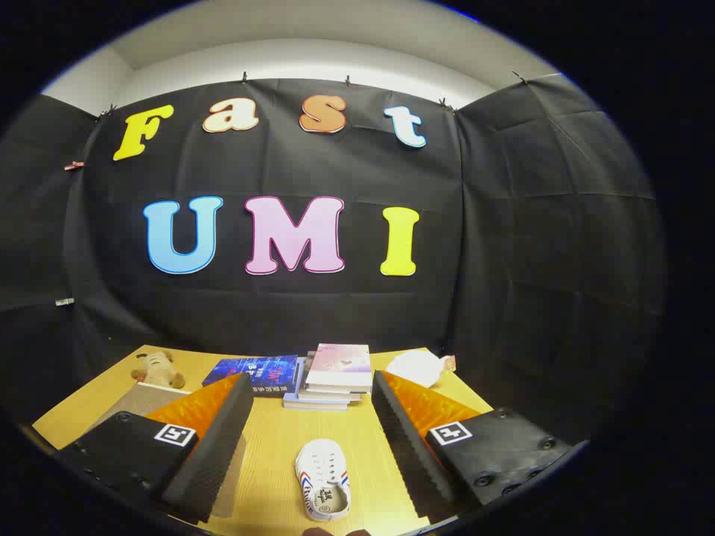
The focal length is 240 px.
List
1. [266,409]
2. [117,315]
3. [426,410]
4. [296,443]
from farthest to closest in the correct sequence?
[117,315]
[266,409]
[296,443]
[426,410]

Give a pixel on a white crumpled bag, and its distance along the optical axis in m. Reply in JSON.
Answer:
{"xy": [421, 367], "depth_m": 0.581}

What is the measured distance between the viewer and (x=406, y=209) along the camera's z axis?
3.231ft

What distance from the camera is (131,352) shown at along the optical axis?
0.704 meters

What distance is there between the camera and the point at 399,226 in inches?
38.61

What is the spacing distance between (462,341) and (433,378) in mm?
598

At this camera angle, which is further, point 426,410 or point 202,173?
point 202,173

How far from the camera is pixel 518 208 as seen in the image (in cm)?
86.6

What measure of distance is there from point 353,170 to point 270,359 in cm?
85.4

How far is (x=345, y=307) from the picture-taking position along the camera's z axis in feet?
3.082

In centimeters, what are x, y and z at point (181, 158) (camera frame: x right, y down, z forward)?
(-69.6, -53.9, 71.8)

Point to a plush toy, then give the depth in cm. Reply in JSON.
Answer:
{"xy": [156, 368], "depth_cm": 48.0}

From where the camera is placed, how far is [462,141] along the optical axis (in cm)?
105.3

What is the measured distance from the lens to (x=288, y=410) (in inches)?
19.75

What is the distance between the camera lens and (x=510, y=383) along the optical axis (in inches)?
31.55

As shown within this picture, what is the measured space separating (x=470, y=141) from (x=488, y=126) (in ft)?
0.537

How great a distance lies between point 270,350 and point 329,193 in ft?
2.433

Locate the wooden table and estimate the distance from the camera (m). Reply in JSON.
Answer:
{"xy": [281, 439], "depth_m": 0.384}

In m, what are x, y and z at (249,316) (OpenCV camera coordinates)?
(-0.401, 0.211, 0.840)

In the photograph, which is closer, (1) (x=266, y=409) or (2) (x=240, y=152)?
(1) (x=266, y=409)

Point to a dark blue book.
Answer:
[252,370]

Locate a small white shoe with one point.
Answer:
(322,478)
